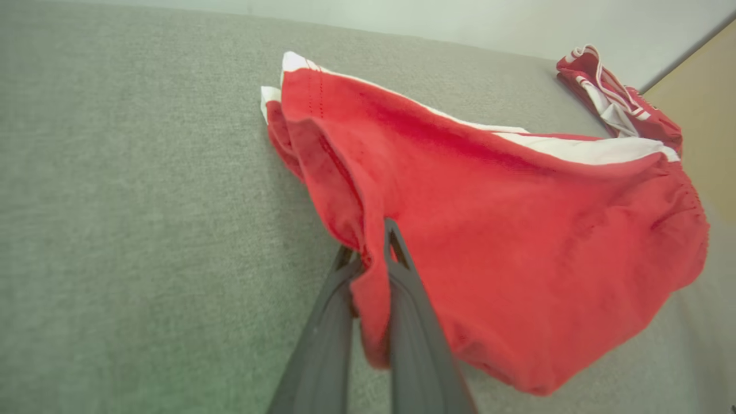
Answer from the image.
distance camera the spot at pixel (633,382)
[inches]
7.1 inches.

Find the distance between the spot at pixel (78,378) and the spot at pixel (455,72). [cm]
36.4 centimetres.

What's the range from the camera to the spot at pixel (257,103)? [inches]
7.0 inches.

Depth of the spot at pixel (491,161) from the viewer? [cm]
19.2 centimetres.

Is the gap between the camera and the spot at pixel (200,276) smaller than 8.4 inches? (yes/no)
Yes.

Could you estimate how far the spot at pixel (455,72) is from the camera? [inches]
12.0 inches.

